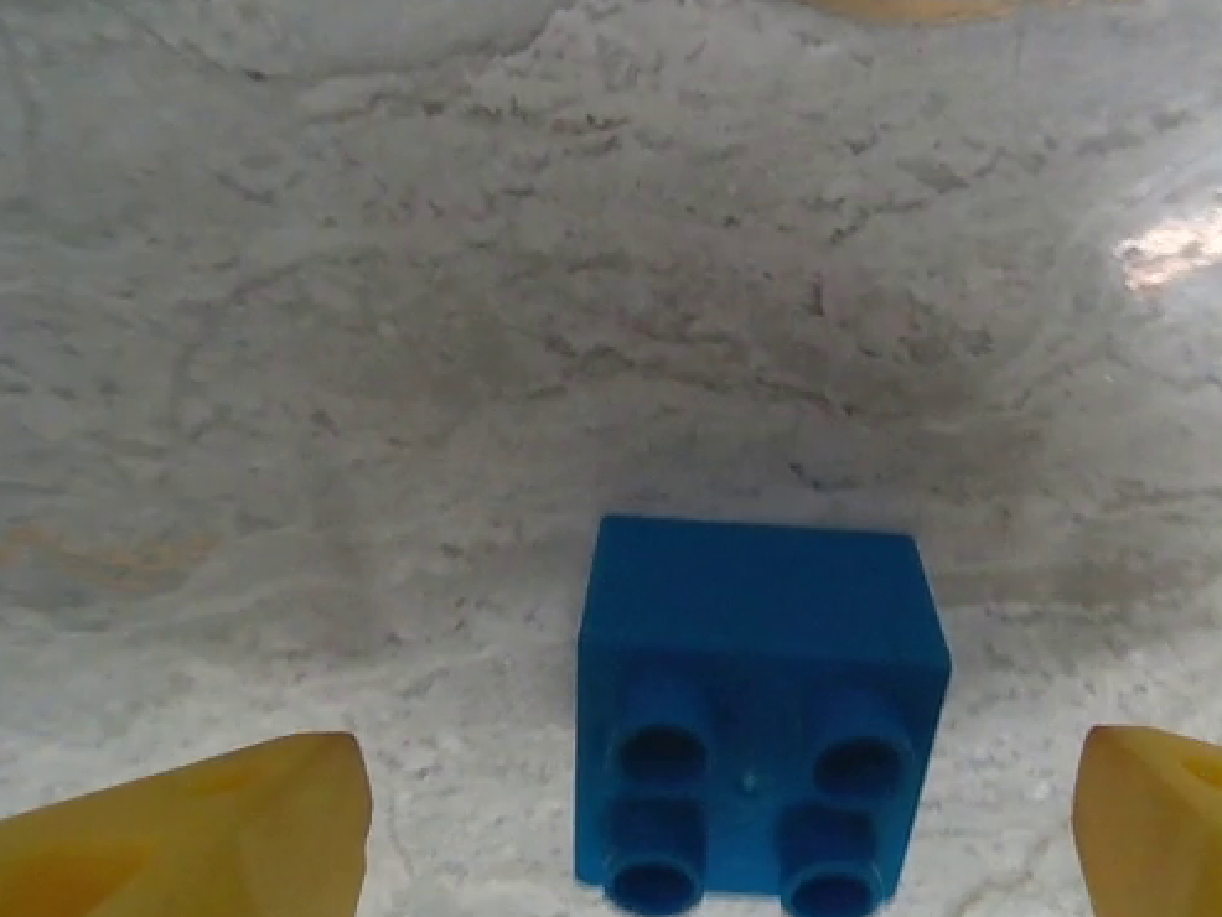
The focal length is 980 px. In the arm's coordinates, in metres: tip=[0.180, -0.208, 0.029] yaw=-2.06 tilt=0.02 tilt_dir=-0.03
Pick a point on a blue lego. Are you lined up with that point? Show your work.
Blue lego: pixel (754, 719)
Where the gripper would land: (717, 786)
Error right in the image ≈ 0.003 m
Error up in the image ≈ 0.012 m
Image right, in the arm's axes = (cos(yaw), sin(yaw)) = (cos(-2.06), sin(-2.06)) = (-0.470, -0.883)
Image up, in the arm's axes = (-sin(yaw), cos(yaw)) = (0.883, -0.470)
Move = error right × image right + error up × image up = 0.003 × (-0.470, -0.883) + 0.012 × (0.883, -0.470) = (0.009, -0.008) m
Goal = tip + move = (0.180, -0.208) + (0.009, -0.008) = (0.189, -0.216) m
Length of the move = √(0.009² + (-0.008)²) = 0.012 m
Lined up (within 0.02 m)? 0.012 < 0.02, so yes
